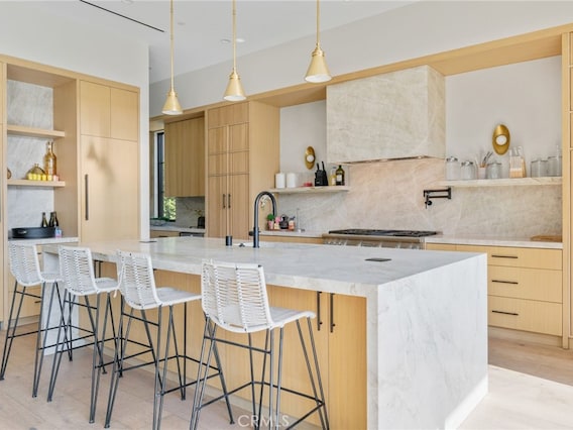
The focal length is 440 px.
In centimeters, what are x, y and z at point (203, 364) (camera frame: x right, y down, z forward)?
(-51, 92, 267)

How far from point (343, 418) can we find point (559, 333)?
2.40 metres

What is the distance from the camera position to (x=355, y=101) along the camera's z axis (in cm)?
468

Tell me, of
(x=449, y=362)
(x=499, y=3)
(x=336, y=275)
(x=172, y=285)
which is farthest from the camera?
(x=499, y=3)

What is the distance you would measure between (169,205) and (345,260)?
5.89 metres

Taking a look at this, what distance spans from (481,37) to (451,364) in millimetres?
3012

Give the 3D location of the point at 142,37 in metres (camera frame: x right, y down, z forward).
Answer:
(-1.74, -2.14, 5.27)

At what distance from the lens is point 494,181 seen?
4046 mm

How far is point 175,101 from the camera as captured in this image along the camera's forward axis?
12.1ft

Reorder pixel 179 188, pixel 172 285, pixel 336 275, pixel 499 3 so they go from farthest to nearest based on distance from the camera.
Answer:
pixel 179 188 → pixel 499 3 → pixel 172 285 → pixel 336 275

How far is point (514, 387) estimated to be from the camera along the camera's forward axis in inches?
109

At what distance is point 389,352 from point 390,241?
2734 millimetres

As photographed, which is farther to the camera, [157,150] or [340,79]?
[157,150]

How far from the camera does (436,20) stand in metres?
4.13

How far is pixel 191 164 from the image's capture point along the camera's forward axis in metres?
6.78

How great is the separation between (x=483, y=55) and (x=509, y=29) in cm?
29

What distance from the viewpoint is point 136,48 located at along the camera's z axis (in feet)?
17.6

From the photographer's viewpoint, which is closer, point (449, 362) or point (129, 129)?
point (449, 362)

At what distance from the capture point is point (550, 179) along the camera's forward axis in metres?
3.72

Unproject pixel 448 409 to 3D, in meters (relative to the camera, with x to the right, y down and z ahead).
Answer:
(0.80, 0.96, 2.16)

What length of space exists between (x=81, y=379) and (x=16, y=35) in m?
3.44

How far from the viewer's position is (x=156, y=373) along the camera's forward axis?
2.22 metres

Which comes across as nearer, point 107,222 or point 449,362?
point 449,362
